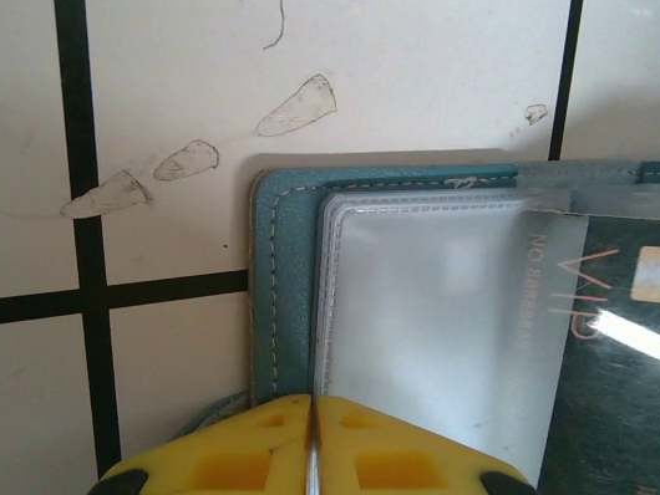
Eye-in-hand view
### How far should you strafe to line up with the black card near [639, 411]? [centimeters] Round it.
7 cm to the right

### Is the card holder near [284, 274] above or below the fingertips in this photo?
Above

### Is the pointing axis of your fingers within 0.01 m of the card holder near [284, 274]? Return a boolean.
False

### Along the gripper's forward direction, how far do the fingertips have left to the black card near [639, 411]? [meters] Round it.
0.01 m

